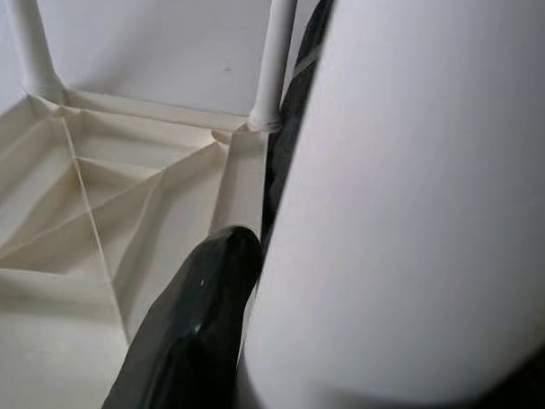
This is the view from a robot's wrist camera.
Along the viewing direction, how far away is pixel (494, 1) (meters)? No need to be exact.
Pixel (494, 1) sits about 0.04 m away.
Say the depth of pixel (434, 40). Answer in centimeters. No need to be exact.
Looks like 5 cm.
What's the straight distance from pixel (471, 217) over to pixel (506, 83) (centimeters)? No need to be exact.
I get 2 cm.
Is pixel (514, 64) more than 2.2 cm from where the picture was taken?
Yes
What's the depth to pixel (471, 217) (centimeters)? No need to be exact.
I'd estimate 5 cm.
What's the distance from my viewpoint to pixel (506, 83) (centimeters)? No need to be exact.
5 cm or so.
